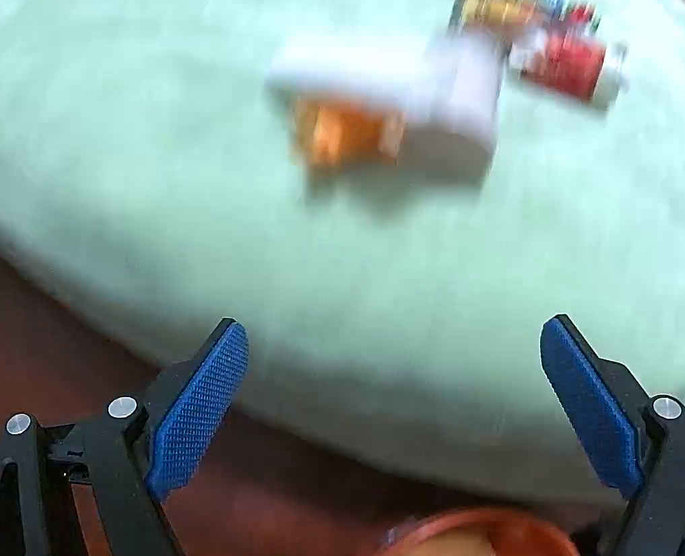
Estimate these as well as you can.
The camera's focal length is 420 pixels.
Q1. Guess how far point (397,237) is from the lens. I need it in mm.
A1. 188 mm

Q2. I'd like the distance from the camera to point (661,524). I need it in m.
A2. 0.040 m

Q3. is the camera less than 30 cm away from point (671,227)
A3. Yep

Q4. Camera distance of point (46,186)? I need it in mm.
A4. 202 mm

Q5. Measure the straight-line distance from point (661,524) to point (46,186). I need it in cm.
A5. 29.3 cm

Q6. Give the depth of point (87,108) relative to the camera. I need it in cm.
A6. 21.7 cm

